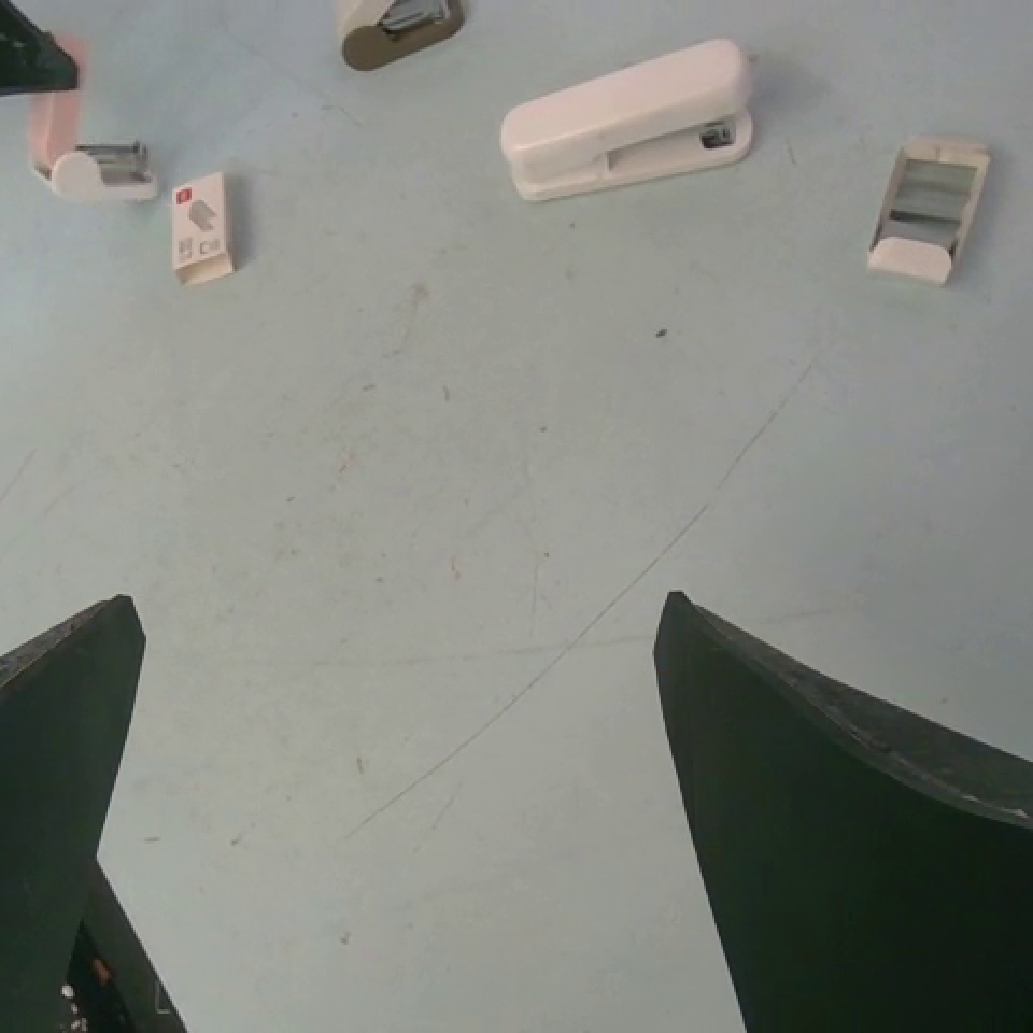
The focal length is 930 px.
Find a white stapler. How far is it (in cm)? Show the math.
Location: (653, 123)
Opposite edges: (510, 168), (750, 92)
Span in pixels = √((750 - 510)² + (168 - 92)²) = 252 px
Actual span ≈ 10.2 cm
Depth = focal length · actual span / span in pixels = 930 · 10.2 / 252 = 37.6 cm
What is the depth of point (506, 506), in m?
0.387
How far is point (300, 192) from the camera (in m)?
0.481
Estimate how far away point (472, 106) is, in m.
0.467
